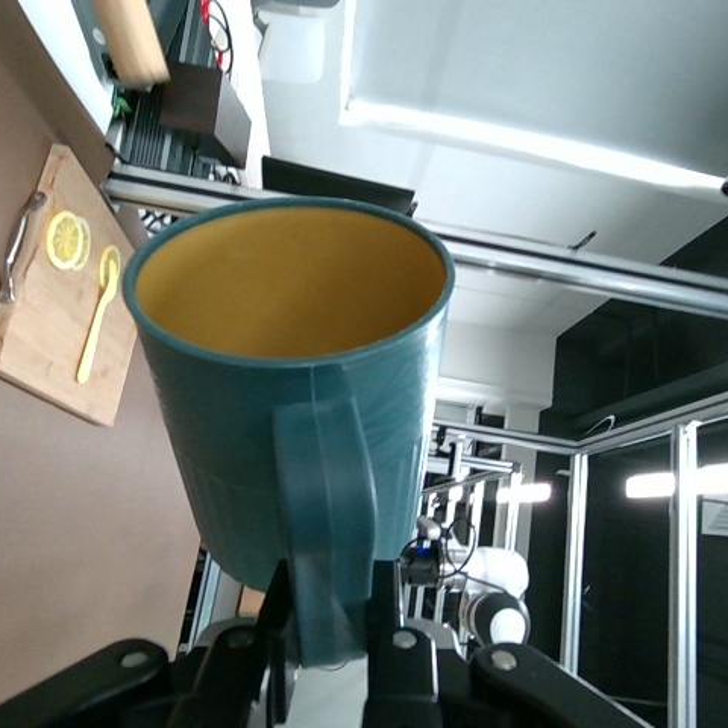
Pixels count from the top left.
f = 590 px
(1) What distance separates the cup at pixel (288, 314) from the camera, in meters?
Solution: 0.186
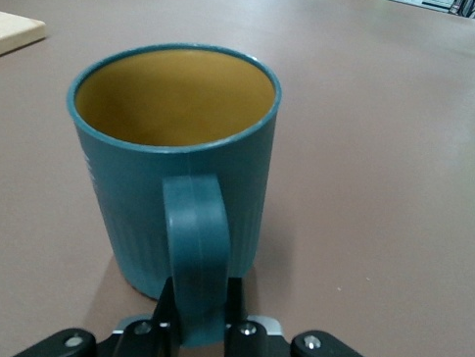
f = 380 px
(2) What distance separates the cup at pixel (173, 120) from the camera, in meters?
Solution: 0.183
